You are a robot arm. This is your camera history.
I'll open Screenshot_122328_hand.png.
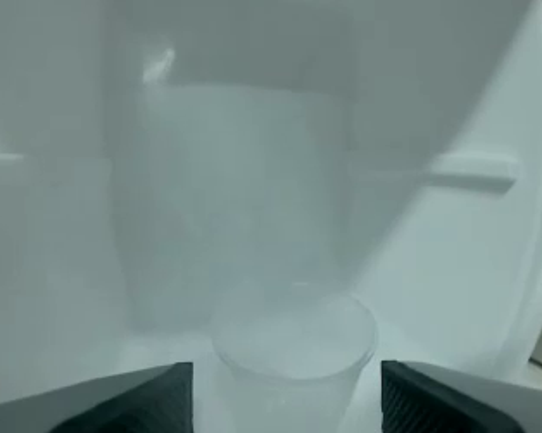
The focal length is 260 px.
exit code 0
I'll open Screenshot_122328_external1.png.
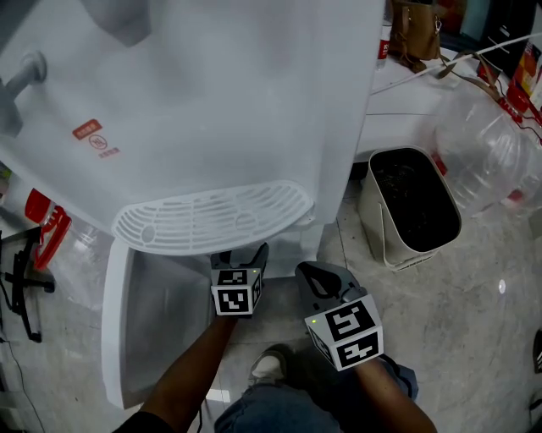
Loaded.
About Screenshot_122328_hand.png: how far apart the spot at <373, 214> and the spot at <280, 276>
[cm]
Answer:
9.4
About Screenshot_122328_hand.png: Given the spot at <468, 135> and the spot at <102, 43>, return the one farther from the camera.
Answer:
spot at <102, 43>
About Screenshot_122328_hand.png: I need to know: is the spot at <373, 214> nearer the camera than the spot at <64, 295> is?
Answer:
No.
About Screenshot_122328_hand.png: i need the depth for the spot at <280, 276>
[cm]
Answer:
21.8
